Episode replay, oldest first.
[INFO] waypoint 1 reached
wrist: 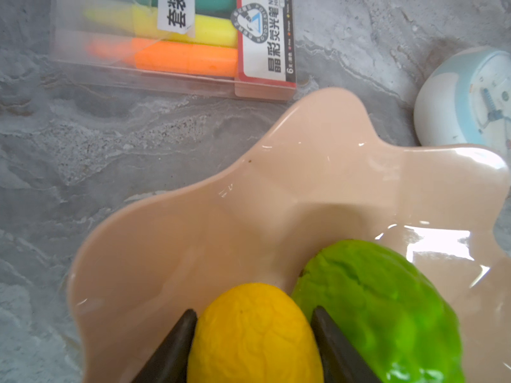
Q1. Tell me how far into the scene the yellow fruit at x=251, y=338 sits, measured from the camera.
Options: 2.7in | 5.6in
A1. 2.7in

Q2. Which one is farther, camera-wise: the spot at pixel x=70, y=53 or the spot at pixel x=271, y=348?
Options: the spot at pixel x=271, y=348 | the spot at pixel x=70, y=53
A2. the spot at pixel x=70, y=53

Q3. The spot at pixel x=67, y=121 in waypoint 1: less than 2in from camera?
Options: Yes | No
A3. No

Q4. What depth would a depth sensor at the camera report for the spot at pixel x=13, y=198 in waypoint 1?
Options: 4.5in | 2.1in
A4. 4.5in

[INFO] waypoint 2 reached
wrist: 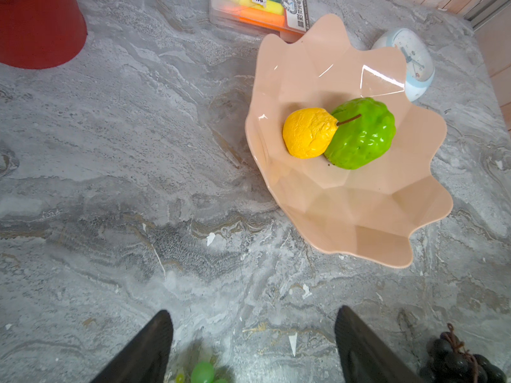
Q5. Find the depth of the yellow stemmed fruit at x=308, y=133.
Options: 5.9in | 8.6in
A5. 8.6in

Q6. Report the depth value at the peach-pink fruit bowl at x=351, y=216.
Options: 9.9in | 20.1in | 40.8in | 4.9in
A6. 9.9in

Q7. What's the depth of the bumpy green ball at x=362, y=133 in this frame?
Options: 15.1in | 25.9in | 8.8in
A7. 8.8in

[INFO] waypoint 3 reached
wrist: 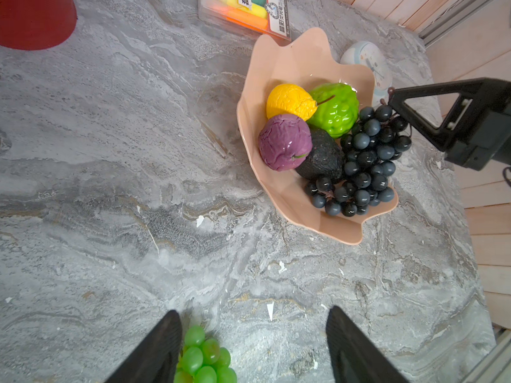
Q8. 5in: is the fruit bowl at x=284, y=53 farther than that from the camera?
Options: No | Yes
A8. Yes

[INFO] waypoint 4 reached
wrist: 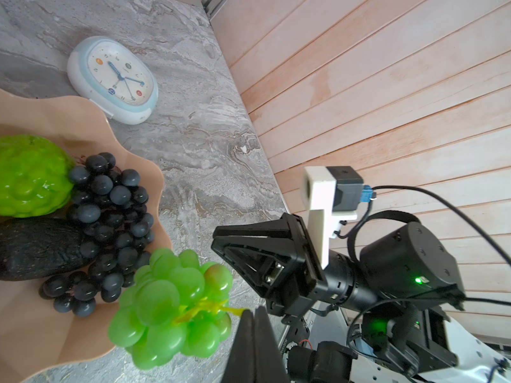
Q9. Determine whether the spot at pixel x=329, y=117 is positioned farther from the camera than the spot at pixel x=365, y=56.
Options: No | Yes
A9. Yes

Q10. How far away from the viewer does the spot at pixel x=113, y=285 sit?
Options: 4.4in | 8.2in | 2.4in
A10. 8.2in

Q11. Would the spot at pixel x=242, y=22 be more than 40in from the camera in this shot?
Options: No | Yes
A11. No

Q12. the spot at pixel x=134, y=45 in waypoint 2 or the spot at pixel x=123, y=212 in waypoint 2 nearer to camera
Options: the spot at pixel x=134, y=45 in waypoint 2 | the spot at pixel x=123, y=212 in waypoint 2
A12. the spot at pixel x=123, y=212 in waypoint 2

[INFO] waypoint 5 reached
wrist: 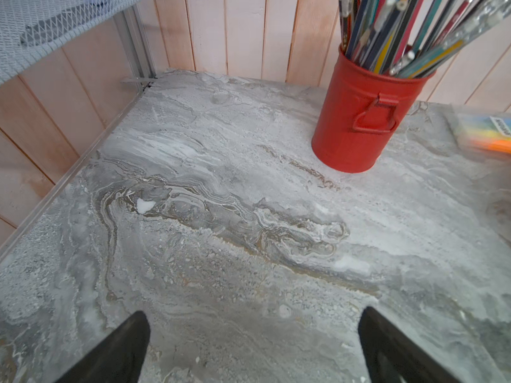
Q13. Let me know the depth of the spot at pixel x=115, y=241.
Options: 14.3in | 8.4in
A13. 8.4in

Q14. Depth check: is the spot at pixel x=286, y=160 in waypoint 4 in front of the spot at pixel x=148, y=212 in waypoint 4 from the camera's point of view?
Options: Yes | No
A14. No

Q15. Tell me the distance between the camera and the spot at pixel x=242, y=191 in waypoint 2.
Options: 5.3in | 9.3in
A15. 9.3in

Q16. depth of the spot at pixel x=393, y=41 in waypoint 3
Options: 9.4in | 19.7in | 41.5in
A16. 19.7in

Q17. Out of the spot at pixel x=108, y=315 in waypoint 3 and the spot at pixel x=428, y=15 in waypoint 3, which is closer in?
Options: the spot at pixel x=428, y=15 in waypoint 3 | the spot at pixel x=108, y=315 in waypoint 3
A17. the spot at pixel x=108, y=315 in waypoint 3

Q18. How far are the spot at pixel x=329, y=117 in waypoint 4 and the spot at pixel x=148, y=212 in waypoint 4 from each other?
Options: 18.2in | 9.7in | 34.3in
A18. 18.2in

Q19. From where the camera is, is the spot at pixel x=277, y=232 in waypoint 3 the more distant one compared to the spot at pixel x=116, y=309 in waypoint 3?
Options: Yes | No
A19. Yes

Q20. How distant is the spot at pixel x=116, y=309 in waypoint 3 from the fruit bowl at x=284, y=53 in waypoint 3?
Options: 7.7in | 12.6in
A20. 12.6in

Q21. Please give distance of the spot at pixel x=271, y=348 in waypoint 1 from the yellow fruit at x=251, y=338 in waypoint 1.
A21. 0.3in

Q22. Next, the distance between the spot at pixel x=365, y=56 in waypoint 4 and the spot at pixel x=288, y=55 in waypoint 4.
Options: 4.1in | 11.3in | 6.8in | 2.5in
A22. 6.8in

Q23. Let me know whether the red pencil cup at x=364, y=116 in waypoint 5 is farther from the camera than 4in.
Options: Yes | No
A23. Yes

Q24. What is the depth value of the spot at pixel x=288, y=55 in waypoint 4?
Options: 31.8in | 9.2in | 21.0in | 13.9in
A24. 21.0in

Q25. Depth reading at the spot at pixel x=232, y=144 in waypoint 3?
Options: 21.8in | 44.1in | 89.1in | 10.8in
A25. 10.8in

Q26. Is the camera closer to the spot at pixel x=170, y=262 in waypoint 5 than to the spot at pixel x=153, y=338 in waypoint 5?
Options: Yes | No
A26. No

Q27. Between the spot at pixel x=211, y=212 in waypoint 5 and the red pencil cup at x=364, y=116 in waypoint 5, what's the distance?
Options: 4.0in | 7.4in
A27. 7.4in

